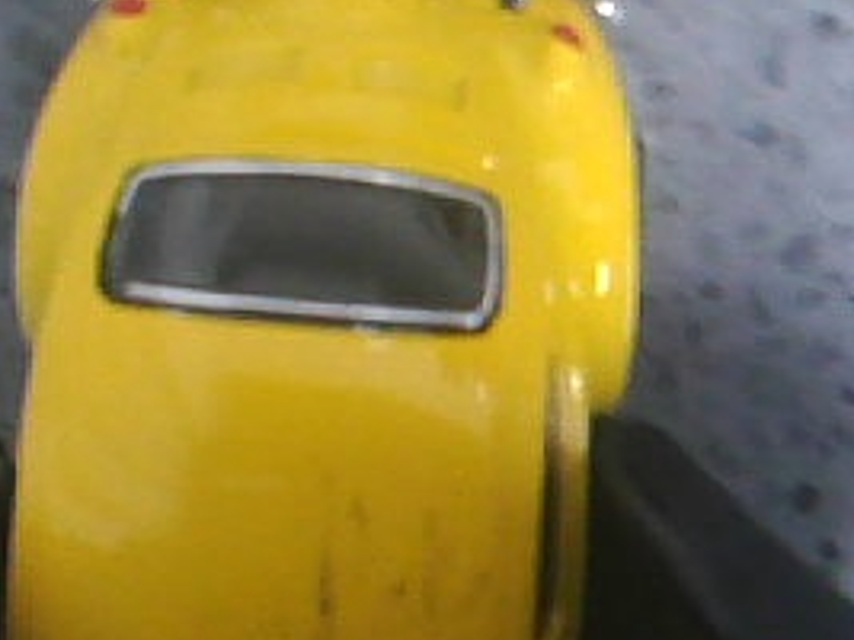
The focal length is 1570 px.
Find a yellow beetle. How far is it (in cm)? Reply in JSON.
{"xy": [327, 209], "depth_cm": 9.7}
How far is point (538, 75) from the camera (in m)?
0.105
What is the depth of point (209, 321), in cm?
9.4
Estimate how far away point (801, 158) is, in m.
0.124
